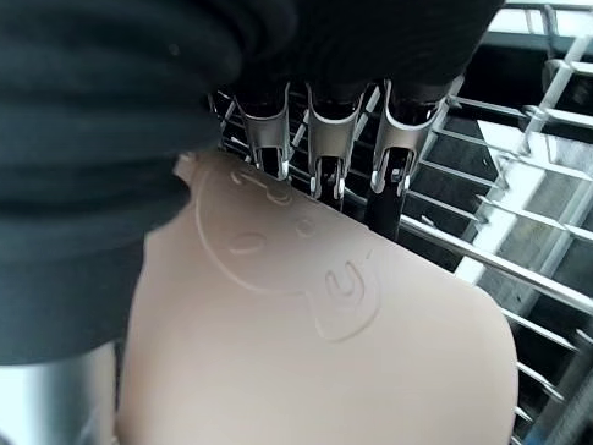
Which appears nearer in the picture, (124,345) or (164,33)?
(164,33)

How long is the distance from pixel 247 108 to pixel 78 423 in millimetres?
88

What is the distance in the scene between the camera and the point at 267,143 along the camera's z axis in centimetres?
13.2

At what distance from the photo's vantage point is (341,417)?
0.305ft

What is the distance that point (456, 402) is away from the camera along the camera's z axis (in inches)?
3.86

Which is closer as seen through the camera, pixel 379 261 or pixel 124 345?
pixel 124 345

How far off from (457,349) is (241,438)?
5.9cm

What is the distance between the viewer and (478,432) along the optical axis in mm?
96

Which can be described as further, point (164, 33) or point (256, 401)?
point (256, 401)

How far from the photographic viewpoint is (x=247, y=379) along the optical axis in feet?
0.272

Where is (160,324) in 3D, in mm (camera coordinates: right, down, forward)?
(-29, 22, 81)

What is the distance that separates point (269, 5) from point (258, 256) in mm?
50

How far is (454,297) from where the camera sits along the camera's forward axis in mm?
101

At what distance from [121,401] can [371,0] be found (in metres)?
0.088

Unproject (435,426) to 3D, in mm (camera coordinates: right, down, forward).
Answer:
(37, 53, 98)

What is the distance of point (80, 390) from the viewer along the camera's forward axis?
60mm

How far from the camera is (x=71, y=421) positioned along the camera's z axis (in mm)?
61
